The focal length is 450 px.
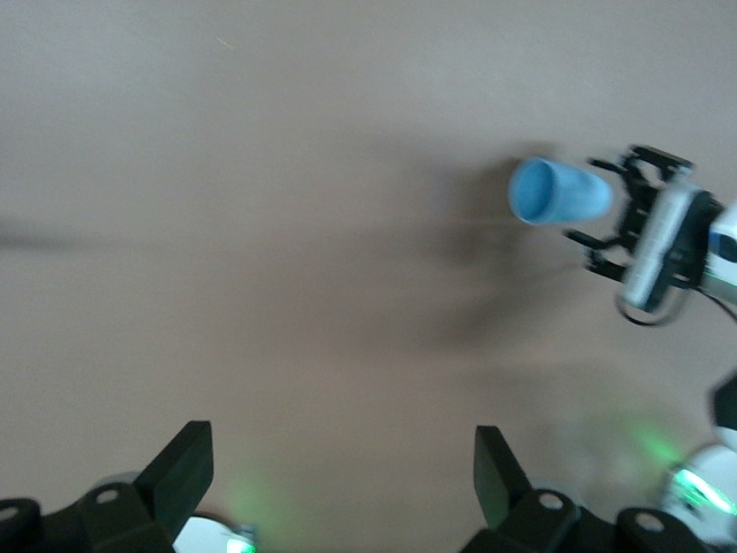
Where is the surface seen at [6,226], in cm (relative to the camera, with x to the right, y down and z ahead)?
(-37.5, -5.6, 45.3)

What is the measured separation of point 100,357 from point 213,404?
149 mm

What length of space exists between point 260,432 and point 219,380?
0.105 metres

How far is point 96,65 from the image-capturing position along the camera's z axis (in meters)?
0.421

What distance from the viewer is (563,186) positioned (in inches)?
19.68

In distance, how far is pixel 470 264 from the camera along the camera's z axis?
0.610m

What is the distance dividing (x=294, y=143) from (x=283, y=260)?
0.454ft

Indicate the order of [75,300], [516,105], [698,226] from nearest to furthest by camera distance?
[698,226], [75,300], [516,105]

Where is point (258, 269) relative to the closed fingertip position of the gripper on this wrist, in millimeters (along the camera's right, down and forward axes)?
(-126, -77, 373)

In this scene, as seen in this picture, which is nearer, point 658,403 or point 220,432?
point 220,432

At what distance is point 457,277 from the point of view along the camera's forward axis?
0.612 meters

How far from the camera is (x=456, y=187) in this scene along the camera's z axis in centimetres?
56.2

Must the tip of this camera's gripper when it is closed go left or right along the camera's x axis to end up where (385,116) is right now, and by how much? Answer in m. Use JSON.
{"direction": "right", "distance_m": 0.025}

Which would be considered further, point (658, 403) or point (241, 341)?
point (658, 403)

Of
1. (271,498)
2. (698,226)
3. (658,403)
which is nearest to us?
(698,226)

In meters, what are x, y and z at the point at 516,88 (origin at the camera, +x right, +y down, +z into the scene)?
(0.173, -0.232, 0.532)

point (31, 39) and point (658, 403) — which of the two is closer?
point (31, 39)

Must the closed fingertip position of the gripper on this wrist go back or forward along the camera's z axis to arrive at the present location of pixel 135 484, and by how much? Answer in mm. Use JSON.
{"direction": "back", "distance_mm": 49}

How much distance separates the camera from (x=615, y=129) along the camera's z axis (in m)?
0.587

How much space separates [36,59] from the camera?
1.340 feet

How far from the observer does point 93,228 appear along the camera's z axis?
47.5 cm

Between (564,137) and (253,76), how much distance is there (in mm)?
389

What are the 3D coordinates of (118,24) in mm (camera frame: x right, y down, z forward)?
(-238, -240, 414)

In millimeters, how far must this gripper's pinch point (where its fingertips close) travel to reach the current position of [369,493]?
633

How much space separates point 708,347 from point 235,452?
0.836 metres

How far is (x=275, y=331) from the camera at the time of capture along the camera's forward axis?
1.886 ft

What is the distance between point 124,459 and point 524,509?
63.6 cm
